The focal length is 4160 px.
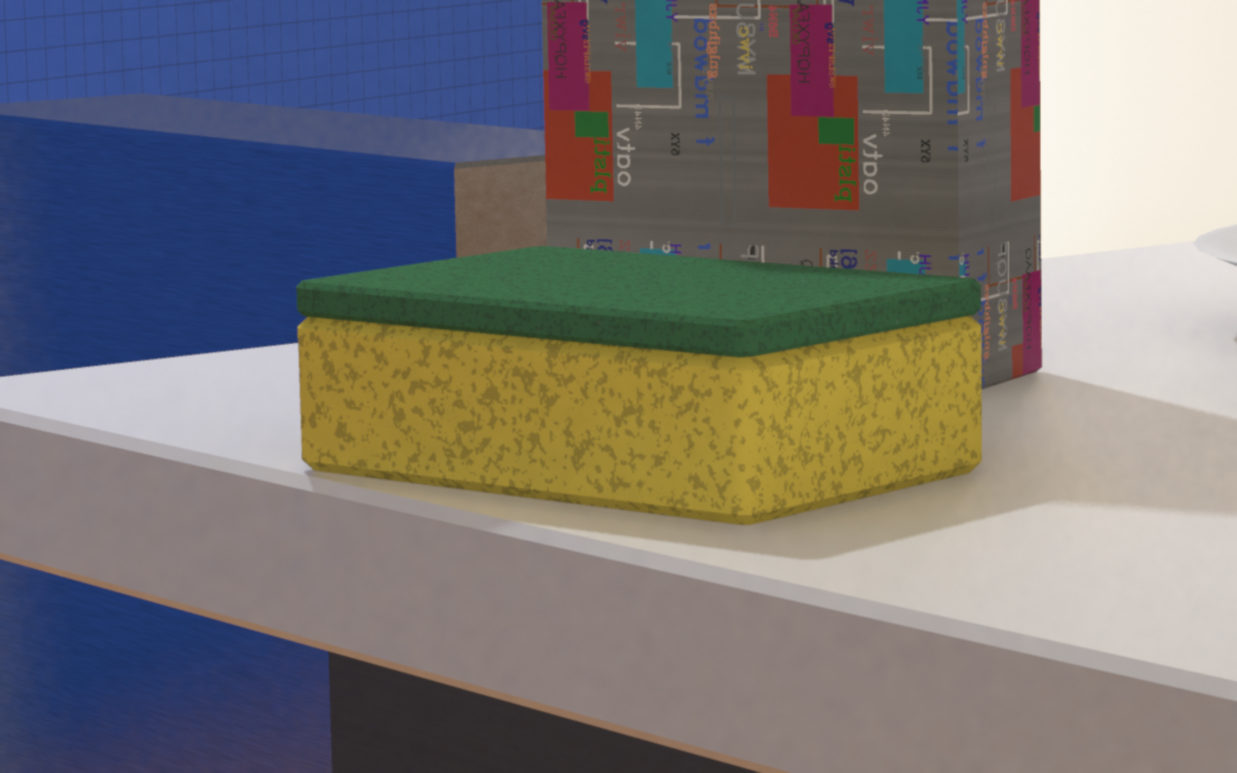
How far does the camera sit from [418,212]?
3000 mm

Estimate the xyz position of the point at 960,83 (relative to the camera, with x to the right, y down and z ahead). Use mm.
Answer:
(64, -57, 781)

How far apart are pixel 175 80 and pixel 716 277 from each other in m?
3.888

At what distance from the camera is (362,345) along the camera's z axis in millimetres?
706

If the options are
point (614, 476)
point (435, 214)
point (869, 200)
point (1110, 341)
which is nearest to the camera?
point (614, 476)

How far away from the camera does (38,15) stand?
4.342 m

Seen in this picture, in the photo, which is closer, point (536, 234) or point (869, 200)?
point (869, 200)

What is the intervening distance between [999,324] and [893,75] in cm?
5.4

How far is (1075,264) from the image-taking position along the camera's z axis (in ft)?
3.281

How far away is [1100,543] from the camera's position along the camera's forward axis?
0.638 m

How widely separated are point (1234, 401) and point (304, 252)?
2.378m

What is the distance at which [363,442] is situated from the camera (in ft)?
2.325

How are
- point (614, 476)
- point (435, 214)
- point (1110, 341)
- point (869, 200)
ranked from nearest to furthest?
point (614, 476) < point (869, 200) < point (1110, 341) < point (435, 214)

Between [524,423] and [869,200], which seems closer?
[524,423]

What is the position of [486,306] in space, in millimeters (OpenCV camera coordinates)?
(-22, -13, 686)

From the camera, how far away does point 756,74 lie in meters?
0.801

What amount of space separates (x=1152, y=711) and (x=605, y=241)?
292mm

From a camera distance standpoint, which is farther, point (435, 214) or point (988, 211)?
point (435, 214)

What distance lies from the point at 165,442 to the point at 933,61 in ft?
0.527

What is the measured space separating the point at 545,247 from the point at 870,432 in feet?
0.339

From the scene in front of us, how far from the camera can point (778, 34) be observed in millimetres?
797

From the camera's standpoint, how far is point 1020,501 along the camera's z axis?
2.216 ft

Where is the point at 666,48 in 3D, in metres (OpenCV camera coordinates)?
(0.009, -0.066, 0.810)
